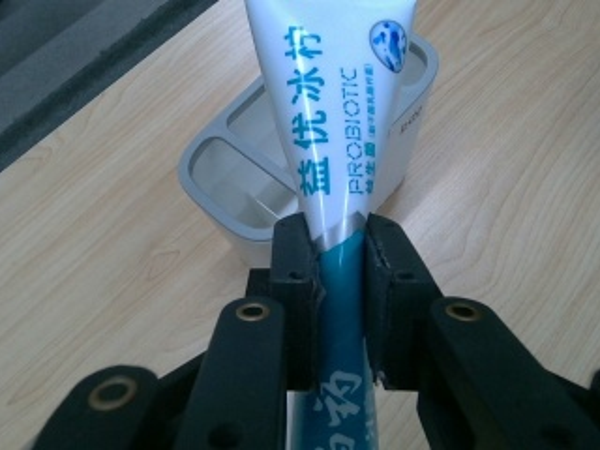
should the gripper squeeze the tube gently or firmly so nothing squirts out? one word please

gently

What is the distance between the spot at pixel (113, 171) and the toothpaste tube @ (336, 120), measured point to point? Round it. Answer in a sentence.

I get 31 centimeters.

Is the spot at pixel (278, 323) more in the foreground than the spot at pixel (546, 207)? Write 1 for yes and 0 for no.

1

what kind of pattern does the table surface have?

it has a light wood grain pattern.

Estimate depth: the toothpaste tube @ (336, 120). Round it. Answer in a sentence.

That's 9 centimeters.

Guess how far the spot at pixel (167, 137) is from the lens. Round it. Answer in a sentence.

The spot at pixel (167, 137) sits about 36 centimeters away.

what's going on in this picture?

a black gripper is holding a white and teal tube with a pale divided holder behind it on a table.

